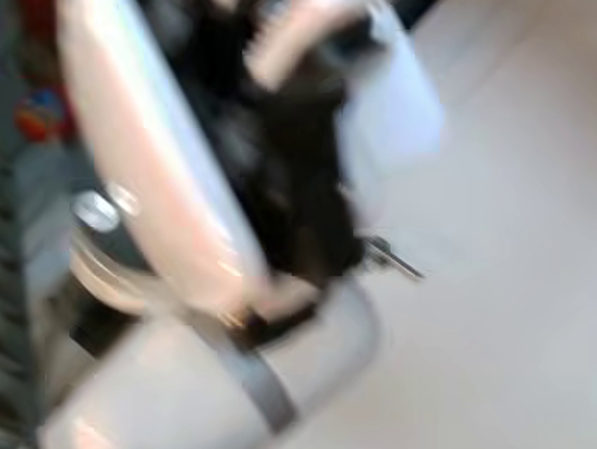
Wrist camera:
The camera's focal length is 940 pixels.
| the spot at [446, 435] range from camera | 154.5 centimeters |
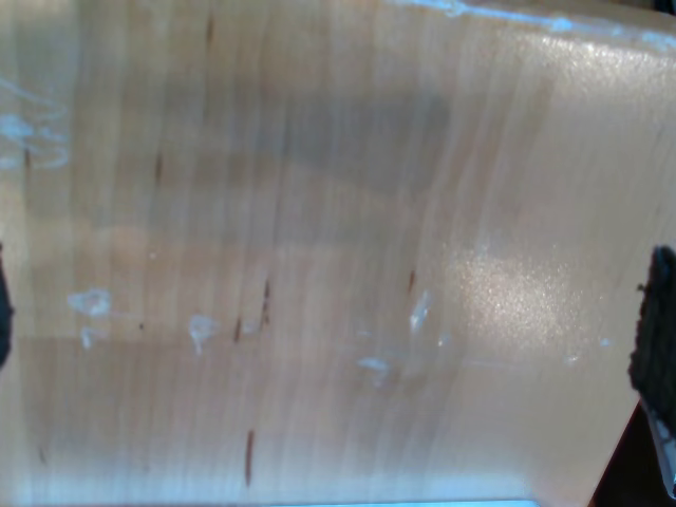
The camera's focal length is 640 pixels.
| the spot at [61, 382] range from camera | 12.9 centimeters |
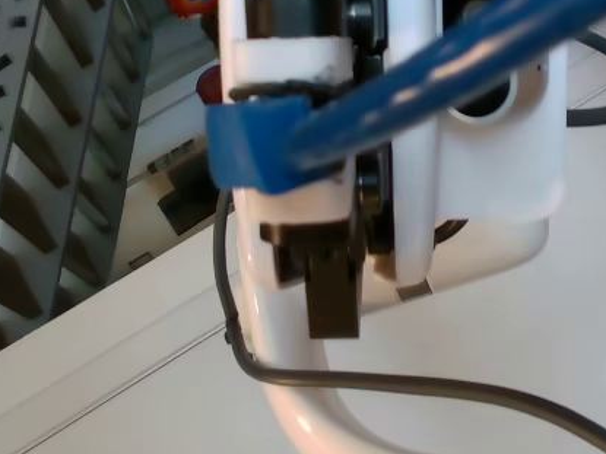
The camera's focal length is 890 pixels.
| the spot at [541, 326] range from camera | 152.0 centimeters |
